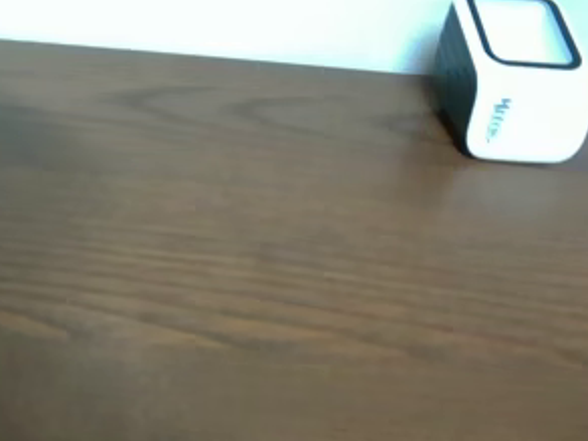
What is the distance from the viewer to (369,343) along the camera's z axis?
0.320m

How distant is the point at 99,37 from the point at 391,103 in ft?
0.828

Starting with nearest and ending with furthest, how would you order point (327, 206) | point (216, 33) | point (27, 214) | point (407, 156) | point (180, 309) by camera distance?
point (180, 309) → point (27, 214) → point (327, 206) → point (407, 156) → point (216, 33)

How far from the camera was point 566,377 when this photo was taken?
0.326 m

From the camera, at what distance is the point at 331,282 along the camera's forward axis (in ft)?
1.158

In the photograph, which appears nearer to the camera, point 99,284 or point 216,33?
point 99,284

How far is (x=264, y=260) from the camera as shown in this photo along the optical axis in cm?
35.8

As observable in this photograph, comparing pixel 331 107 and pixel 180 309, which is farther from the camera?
pixel 331 107

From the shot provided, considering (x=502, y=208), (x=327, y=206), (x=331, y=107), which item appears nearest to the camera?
(x=327, y=206)

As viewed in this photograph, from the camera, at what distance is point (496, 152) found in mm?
490

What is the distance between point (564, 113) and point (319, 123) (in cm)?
16.6

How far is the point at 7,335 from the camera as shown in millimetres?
281

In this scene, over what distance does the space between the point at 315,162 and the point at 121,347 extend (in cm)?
21.4

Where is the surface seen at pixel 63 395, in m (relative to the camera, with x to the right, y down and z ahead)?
(-0.097, 0.074, 0.261)

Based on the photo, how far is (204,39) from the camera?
0.571 meters

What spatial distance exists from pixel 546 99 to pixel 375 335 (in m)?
0.237

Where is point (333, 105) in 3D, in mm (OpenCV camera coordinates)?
(28, -89, 531)

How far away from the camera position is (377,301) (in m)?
0.347

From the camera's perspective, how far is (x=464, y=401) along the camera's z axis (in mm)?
301

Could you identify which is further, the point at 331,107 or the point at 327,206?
the point at 331,107

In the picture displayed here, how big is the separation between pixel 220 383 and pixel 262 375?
0.020m

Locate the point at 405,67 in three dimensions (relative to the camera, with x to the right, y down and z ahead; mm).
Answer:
(94, -133, 606)

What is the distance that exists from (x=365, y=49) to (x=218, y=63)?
12.8cm
